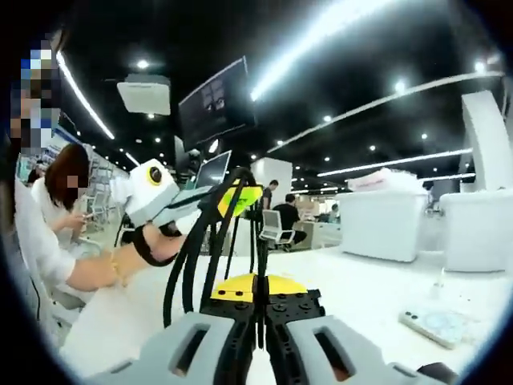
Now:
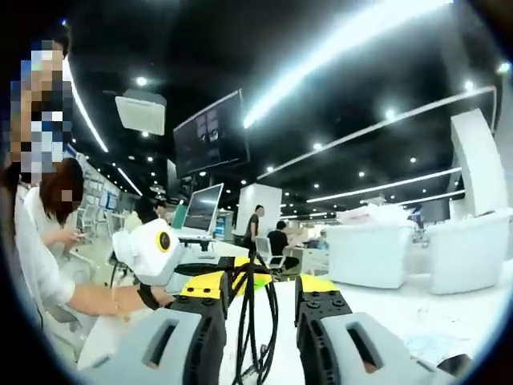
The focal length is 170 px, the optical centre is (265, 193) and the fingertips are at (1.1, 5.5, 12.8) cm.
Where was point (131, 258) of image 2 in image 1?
[125, 200]
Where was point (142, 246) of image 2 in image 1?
[134, 184]
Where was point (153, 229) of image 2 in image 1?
[144, 167]
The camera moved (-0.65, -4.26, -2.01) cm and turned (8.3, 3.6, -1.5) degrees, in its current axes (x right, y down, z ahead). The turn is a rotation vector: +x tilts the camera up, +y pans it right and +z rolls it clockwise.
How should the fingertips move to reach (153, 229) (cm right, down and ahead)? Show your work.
Match in image 1: (144, 167)
Lens distortion: too large to triangulate
Estimated depth ~ 16.6 cm
Right of the camera ~ -13.3 cm
Down from the camera ~ 4.4 cm
From the fingertips = (right, down, depth) - fingertips = (-13.3, 4.4, 16.6) - (1.1, 5.5, 12.8) = (-14.4, -1.1, 3.8) cm
Would the fingertips close on that exact spot? no
